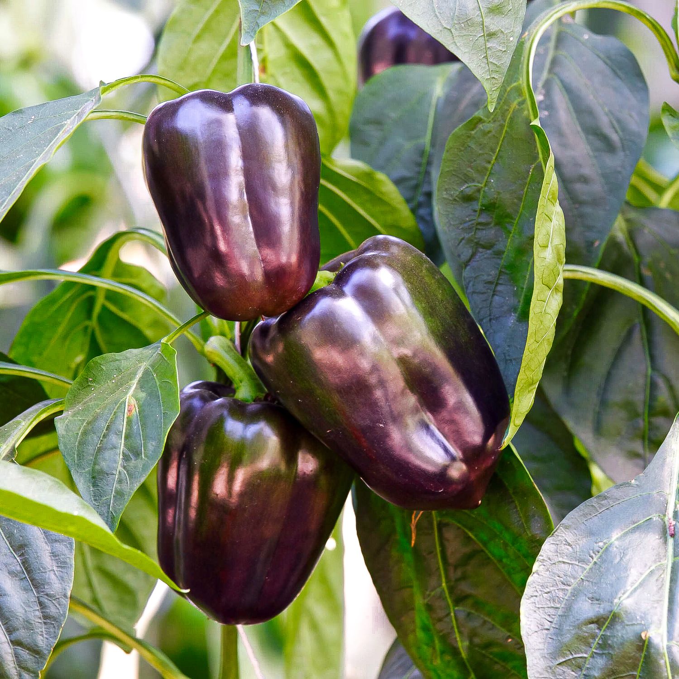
(1) Work out how far the green leaf located at [495, 217] is from the pepper stem located at [234, 368].
a: 4.4in
b: 2.8in
c: 6.8in
Solution: a: 4.4in
(2) the depth at the green leaf located at [495, 217]?
a: 16.5in
b: 10.8in
Solution: a: 16.5in
(3) Find the depth of pixel [280, 123].
a: 9.3in
b: 15.3in
Solution: b: 15.3in
(4) Tell me the distance between pixel [589, 69] and pixel [555, 124].
a: 1.2in
b: 1.7in
Solution: a: 1.2in
(5) How far away does the pepper stem located at [234, 368] sit from the point where this was shot?
a: 17.3in
b: 24.5in
Solution: a: 17.3in
(6) Does the gap between the lens and pixel [589, 69] exceed 10in?
a: Yes
b: No
Solution: a: Yes
(7) For this image, is pixel [555, 124] less than 7.9in away from the camera?
a: Yes
b: No
Solution: b: No
(8) I'm wondering how far pixel [255, 550] is from pixel [280, 123].
a: 11.5in
b: 43.4in
c: 22.3in
d: 5.9in
Solution: d: 5.9in
